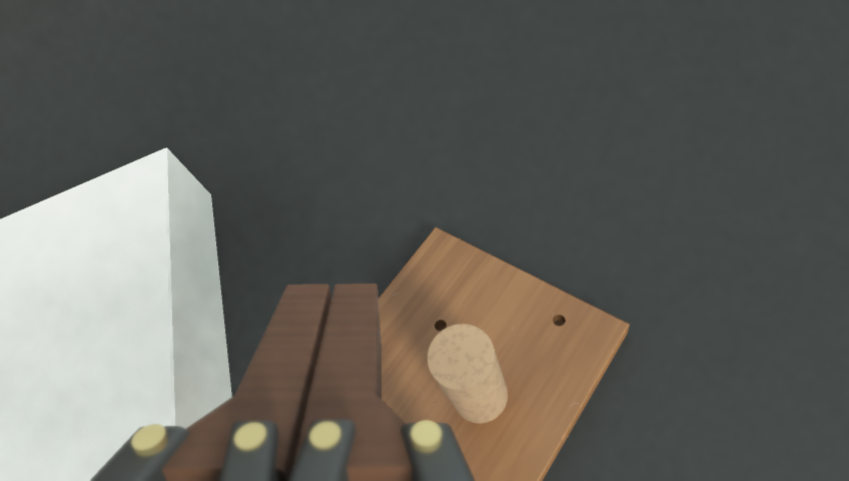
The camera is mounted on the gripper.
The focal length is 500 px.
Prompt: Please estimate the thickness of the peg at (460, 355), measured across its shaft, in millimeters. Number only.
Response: 21

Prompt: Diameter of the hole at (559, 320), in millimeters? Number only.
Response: 5

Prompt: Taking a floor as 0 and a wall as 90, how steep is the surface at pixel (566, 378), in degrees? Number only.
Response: 0

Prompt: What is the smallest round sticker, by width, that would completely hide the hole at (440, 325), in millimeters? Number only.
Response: 5

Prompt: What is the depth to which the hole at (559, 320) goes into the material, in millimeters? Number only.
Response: 5

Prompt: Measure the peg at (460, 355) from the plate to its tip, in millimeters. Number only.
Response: 41

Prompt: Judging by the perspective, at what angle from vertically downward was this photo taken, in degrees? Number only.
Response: 36

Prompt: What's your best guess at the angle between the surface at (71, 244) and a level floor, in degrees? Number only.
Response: 0

